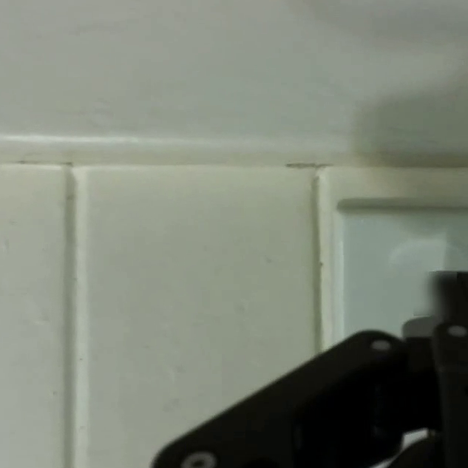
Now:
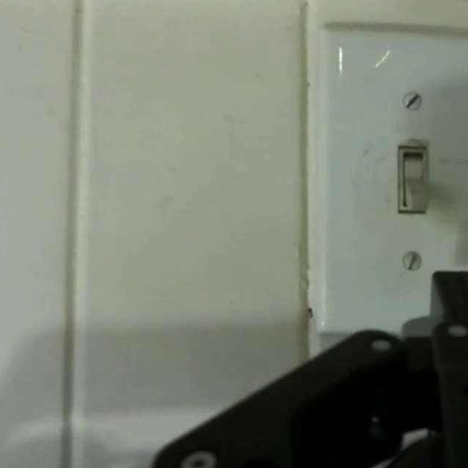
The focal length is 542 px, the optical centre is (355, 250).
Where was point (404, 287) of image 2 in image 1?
out of view
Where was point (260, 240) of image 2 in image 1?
hidden
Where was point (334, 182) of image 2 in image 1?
hidden
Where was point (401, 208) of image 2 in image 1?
hidden
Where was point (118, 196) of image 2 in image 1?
[121, 401]
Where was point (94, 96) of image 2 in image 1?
[91, 292]
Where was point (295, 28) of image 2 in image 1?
[307, 207]
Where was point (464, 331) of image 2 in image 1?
on the gripper
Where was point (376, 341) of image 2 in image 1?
on the gripper
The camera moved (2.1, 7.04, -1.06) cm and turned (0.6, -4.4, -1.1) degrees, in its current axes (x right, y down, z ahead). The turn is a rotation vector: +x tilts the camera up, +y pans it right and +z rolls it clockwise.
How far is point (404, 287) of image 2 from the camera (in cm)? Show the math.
Match in image 1: out of view, so can't triangulate
Depth by eye ≈ 19.9 cm
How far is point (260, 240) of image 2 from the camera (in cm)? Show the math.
Match in image 1: hidden, so can't triangulate
Depth by eye ≈ 19.9 cm
